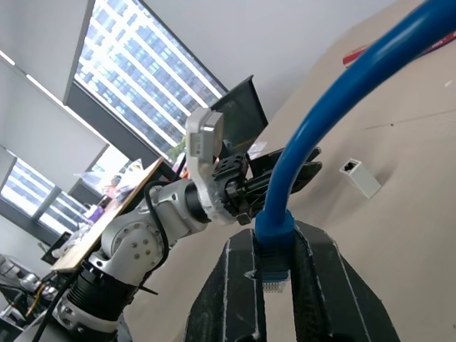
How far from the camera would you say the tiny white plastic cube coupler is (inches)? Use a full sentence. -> The distance from the camera to the tiny white plastic cube coupler comes out to 11.6 in.
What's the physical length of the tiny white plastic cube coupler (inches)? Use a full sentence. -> Judging from the image, the tiny white plastic cube coupler is about 1.5 in long.
